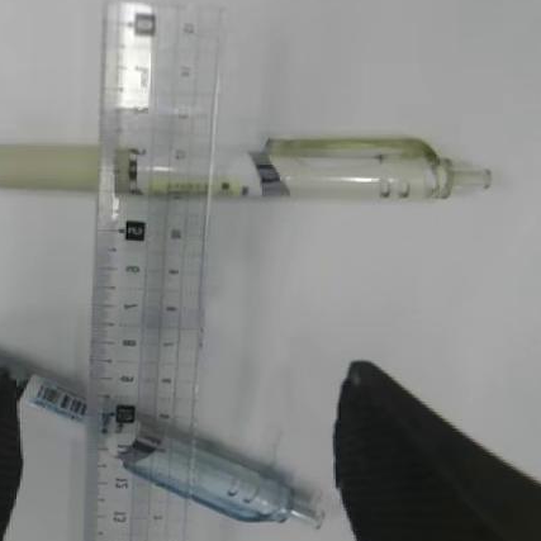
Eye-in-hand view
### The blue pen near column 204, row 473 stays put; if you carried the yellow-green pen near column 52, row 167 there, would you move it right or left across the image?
right

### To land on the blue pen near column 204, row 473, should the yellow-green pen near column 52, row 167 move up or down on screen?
down

